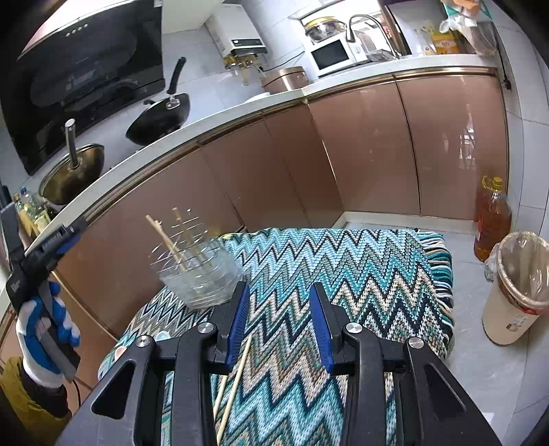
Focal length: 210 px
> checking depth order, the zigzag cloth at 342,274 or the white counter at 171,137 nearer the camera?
That's the zigzag cloth.
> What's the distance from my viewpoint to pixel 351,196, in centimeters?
I'd say 107.1 centimeters.
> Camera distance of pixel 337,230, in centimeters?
About 41.1 centimeters.
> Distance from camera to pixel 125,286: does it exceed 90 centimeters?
no
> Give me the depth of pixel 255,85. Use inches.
50.6 inches from the camera.
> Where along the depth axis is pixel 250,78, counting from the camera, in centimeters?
I'd say 124.9 centimeters.
